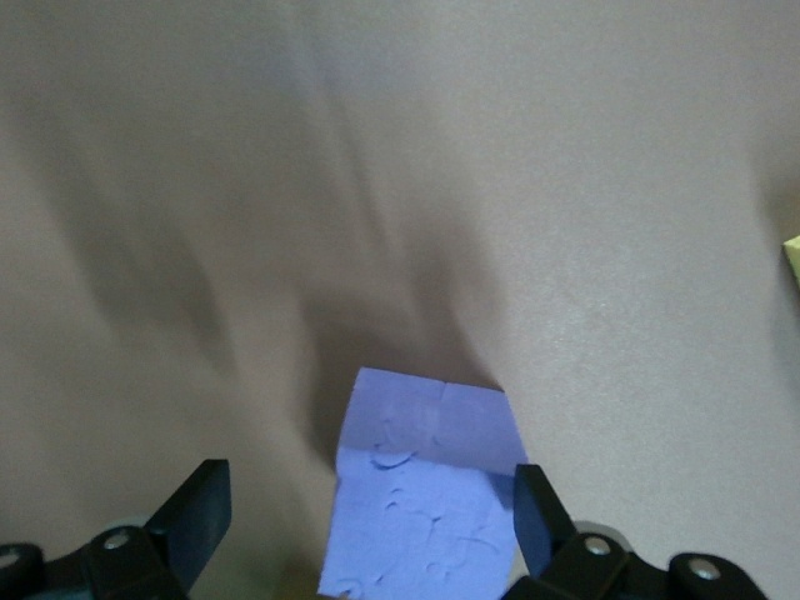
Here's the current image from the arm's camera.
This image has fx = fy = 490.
Q: Gripper vs the purple block in the camera picture: move up or move down to point straight at it?
A: Up
Q: left or right to line up w/ the purple block?
A: Right
Q: Quick one: depth of the purple block, in meters?
A: 0.154m
